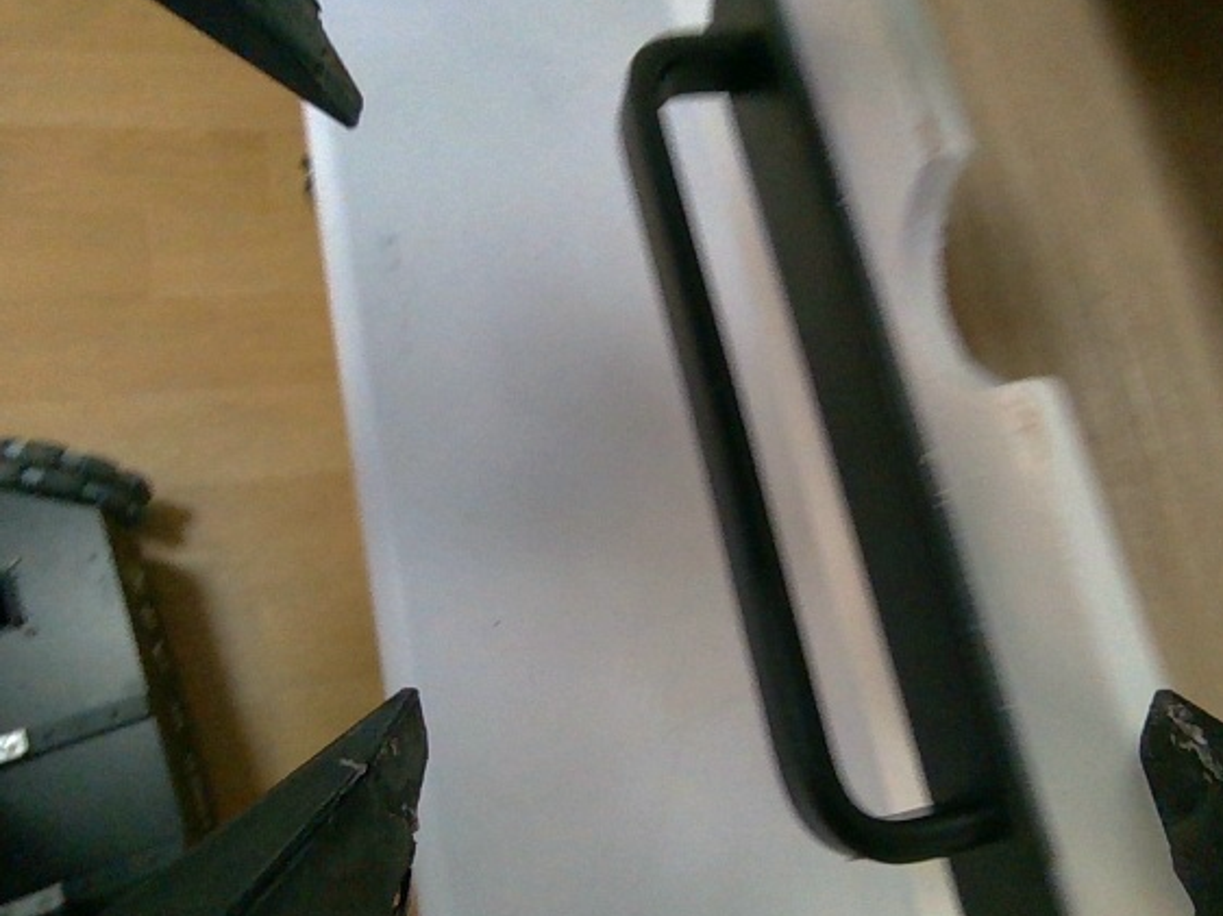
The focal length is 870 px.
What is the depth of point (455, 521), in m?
0.305
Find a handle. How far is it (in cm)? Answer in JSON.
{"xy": [980, 823], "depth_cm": 14.2}
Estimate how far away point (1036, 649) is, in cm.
13.5
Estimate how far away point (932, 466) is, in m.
0.151
